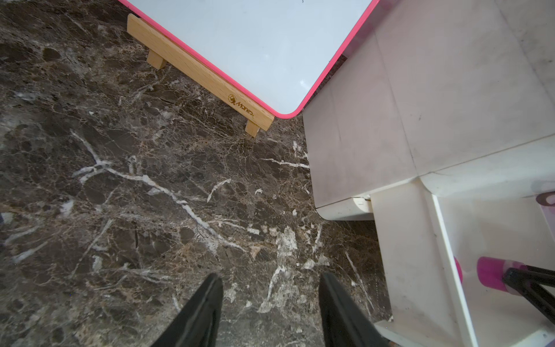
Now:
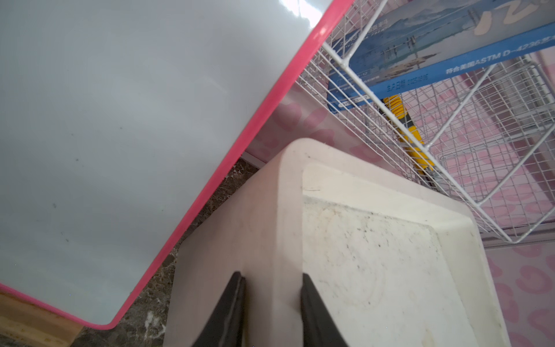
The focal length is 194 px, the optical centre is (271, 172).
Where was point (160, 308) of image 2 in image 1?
[300, 141]
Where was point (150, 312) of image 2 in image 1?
[294, 141]
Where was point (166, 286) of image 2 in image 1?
[300, 128]
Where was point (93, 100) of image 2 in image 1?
out of view
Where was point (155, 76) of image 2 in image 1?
out of view
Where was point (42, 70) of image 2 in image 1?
out of view
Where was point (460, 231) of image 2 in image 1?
out of view
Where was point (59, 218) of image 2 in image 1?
out of view
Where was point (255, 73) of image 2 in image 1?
out of view
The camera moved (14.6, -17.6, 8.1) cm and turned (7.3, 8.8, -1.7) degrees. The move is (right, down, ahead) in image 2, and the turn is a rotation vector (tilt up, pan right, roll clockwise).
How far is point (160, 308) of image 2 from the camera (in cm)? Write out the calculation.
In image 1: (300, 141)
Lens distortion: small, but non-square pixels can throw off triangulation
Depth by eye ~ 25.9 cm
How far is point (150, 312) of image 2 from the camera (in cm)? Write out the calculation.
In image 1: (294, 141)
Lens distortion: small, but non-square pixels can throw off triangulation
Depth by eye ~ 25.2 cm
